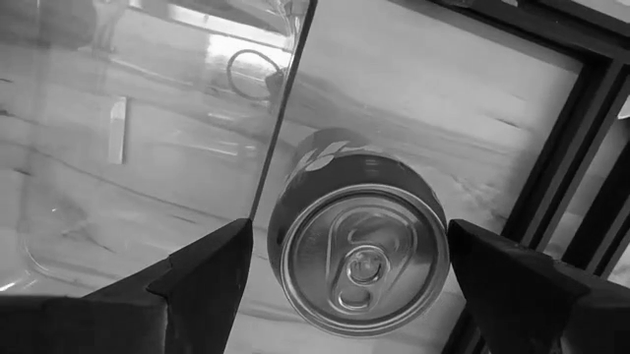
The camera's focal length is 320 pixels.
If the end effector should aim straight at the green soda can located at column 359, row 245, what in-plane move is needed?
Right: 0.2 cm, then down: 0.1 cm
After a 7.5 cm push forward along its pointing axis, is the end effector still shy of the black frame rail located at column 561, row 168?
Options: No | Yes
Yes
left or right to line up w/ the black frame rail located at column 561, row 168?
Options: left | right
right
